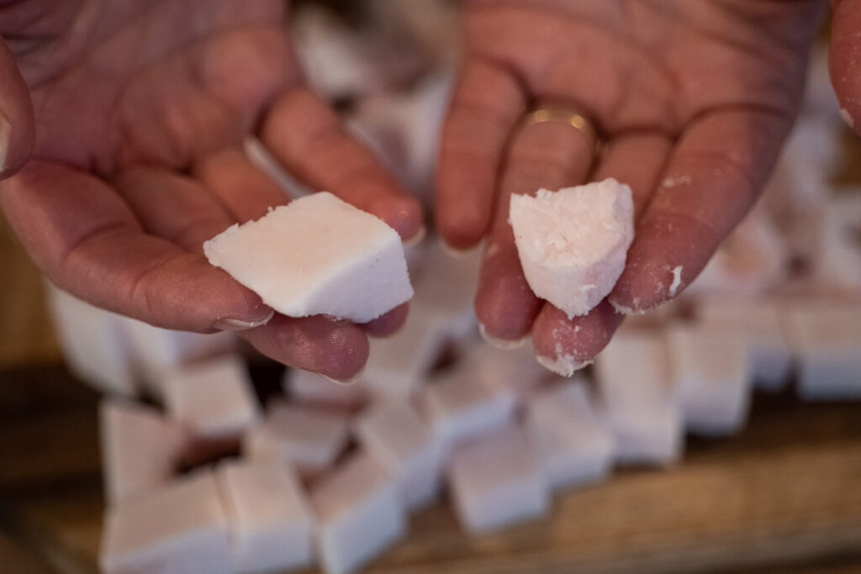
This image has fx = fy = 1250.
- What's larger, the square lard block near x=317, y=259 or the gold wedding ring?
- the square lard block
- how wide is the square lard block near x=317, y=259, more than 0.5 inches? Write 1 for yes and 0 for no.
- 1
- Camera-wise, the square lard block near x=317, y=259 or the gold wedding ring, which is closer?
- the square lard block
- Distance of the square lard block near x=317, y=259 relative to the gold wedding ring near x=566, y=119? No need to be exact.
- about 4 inches
